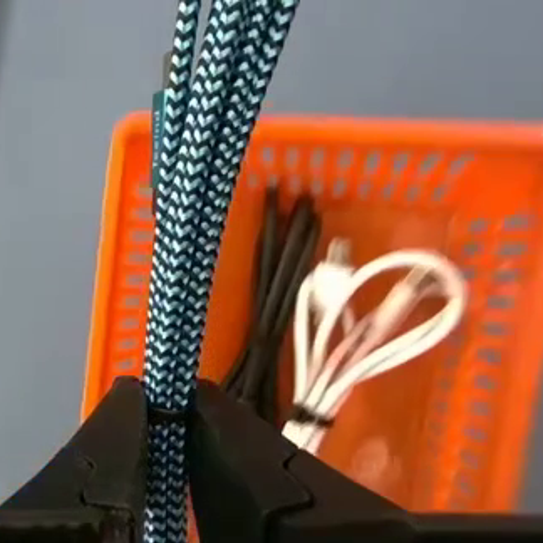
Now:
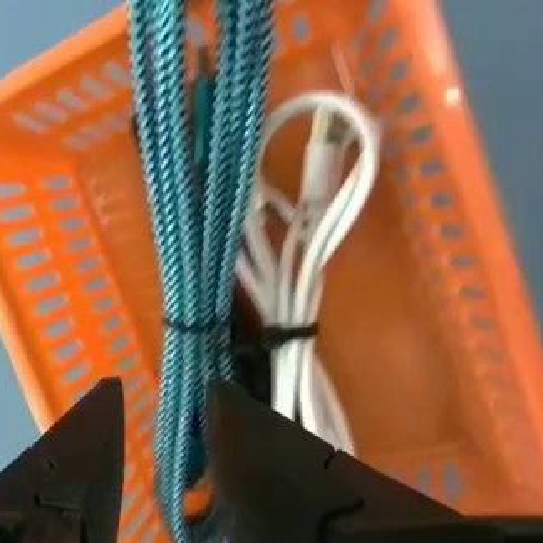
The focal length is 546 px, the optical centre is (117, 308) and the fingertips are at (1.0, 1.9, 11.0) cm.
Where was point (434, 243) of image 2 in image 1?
[461, 399]
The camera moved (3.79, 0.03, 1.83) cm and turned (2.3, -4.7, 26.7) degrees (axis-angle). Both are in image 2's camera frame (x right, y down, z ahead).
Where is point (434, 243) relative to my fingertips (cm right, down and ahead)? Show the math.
Match in image 1: (461, 399)
Lens distortion: small
Without the rotation = (461, 399) rotated by (-2.3, 4.7, -26.7) degrees = (536, 241)
Parallax in x = 536 - 434 = 102 px
Pixels from centre = 536 - 117 = 419 px
Depth = (focal length * move right - pixels from centre * move ahead) / parallax = (546 * 3.79 - 419 * 1.83) / 102 = (2069.34 - 766.77) / 102 = 1302.57 / 102 = 12.8 cm
Right of the camera = (x - centre x) * depth / focal length = (434 - 117) * 12.8 / 546 = 7.4 cm
Down from the camera = (y - centre y) * depth / focal length = (243 - 308) * 12.8 / 546 = -1.5 cm
Offset = (right, down, depth) - fingertips = (7.4, -1.5, 12.8) - (1.0, 1.9, 11.0) = (6.4, -3.4, 1.8) cm
Would the fingertips close on that exact spot? no
